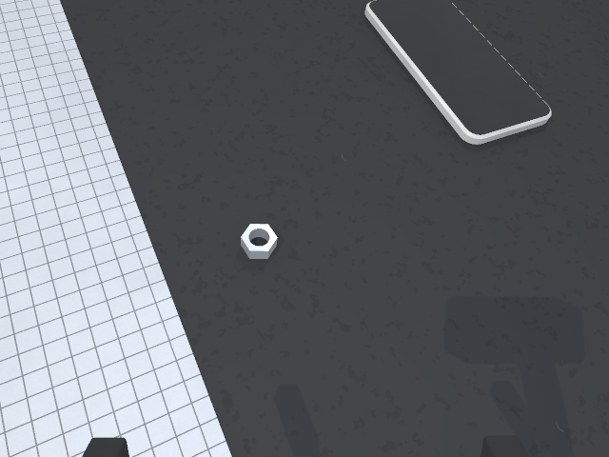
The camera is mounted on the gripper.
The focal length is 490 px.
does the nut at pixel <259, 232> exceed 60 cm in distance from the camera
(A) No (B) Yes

A

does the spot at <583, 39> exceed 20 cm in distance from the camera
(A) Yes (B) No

A

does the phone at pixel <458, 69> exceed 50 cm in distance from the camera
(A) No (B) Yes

A

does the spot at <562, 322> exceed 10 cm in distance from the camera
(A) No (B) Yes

B

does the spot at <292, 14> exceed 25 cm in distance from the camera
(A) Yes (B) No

A

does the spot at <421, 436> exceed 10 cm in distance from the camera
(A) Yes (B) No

A

